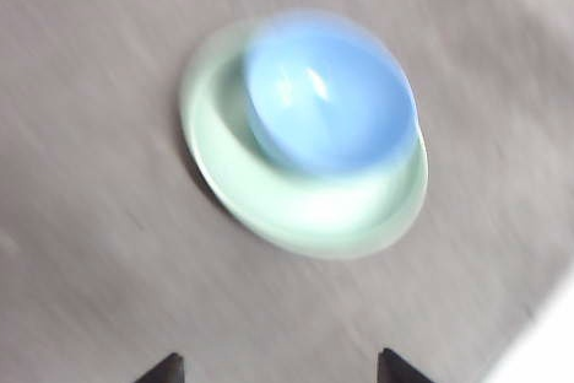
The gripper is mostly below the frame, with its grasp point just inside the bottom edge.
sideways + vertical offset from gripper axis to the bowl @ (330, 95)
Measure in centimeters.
3.9 right, then 1.7 up
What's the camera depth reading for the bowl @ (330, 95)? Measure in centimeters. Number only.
46.5
